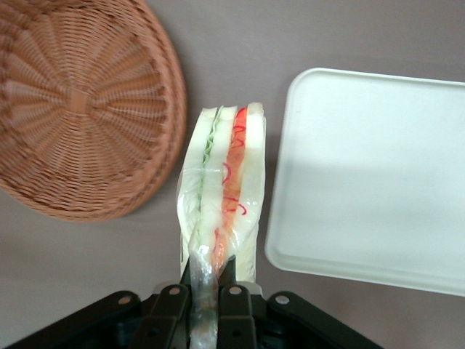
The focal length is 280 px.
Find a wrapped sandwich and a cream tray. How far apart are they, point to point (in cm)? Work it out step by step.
Wrapped sandwich: pixel (221, 188), depth ≈ 16.0 cm
Cream tray: pixel (378, 174), depth ≈ 35.6 cm
Difference in the image plane ≈ 19.0 cm
Depth difference = 35.6 − 16.0 = 19.6 cm
Straight-line distance = √(difference in the image plane² + depth difference²) = √(19.0² + 19.6²) = 27.3 cm
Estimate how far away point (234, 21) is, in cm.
33.0
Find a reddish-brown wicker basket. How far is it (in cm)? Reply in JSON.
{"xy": [81, 101], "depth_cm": 35.5}
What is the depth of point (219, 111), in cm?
20.9
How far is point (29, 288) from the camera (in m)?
0.461
